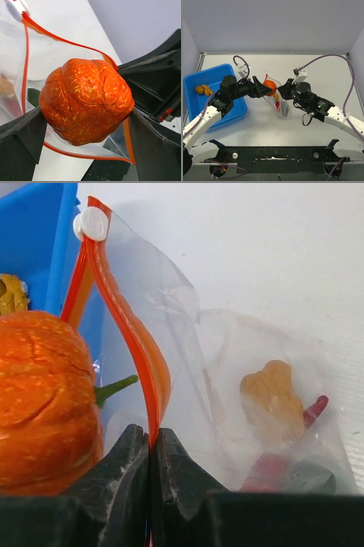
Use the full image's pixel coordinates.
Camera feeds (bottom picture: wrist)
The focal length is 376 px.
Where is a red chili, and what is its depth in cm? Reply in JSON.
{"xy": [312, 410], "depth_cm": 34.6}
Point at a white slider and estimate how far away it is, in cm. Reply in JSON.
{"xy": [92, 225], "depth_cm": 16.3}
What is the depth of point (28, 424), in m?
0.134
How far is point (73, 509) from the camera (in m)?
0.041
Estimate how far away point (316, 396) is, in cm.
35.4
